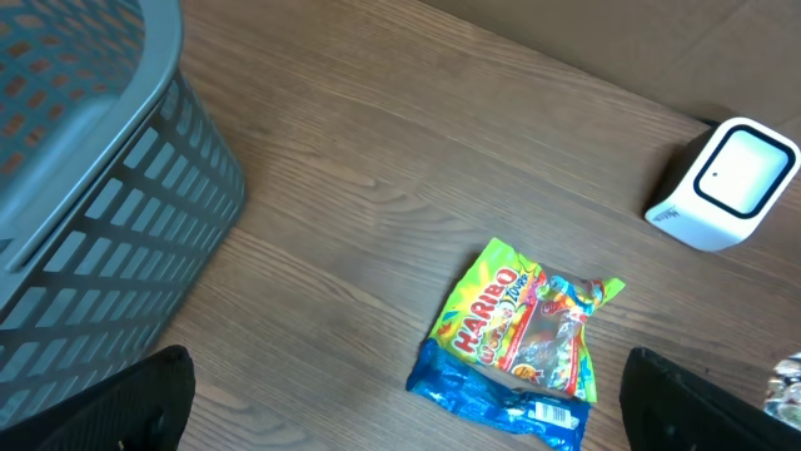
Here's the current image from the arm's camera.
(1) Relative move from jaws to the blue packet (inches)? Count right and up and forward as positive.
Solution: [4.6, -10.5, 8.1]
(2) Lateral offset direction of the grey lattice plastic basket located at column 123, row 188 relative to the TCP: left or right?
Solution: left
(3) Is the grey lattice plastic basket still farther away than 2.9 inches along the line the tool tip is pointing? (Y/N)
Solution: Y
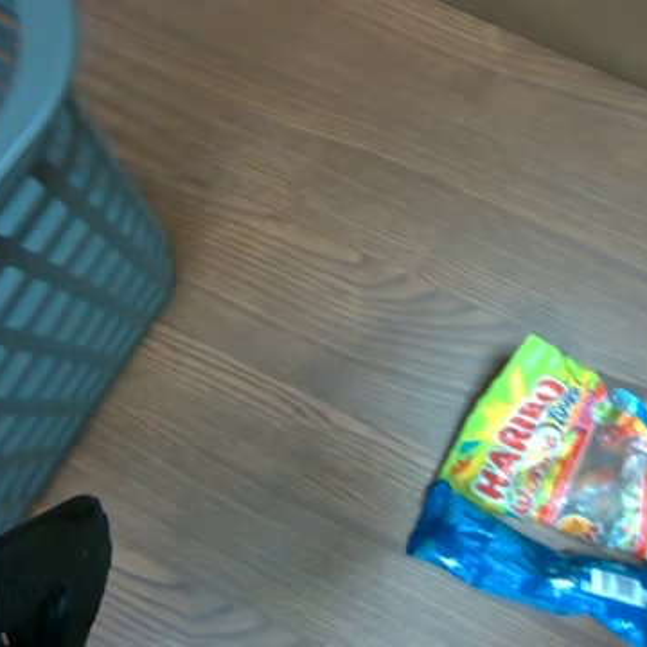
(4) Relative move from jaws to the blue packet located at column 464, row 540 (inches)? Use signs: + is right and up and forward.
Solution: [1.6, -9.7, 9.2]
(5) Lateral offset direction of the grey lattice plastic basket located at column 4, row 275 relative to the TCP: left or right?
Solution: left
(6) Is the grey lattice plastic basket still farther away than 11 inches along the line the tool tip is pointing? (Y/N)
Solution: N
